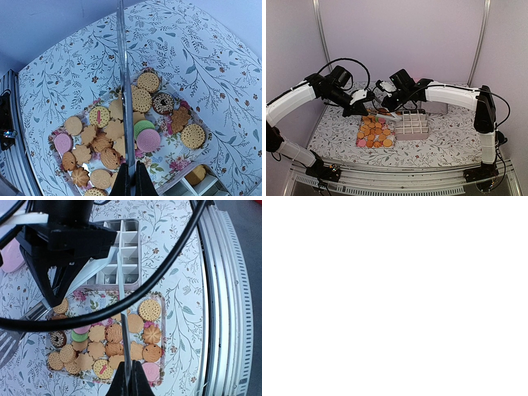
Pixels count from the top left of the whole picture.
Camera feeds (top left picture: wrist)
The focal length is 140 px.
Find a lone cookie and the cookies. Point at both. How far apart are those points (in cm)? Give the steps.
Lone cookie: at (196, 174), depth: about 20.1 cm
Cookies: at (141, 100), depth: about 26.8 cm
Offset across the image: about 16.1 cm
Depth offset = 26.8 - 20.1 = 6.7 cm
Total distance = sqrt(offset across the image^2 + depth offset^2) = sqrt(16.1^2 + 6.7^2) = 17.4 cm
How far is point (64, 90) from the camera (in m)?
0.330
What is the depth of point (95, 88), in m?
0.320
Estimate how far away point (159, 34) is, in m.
0.368
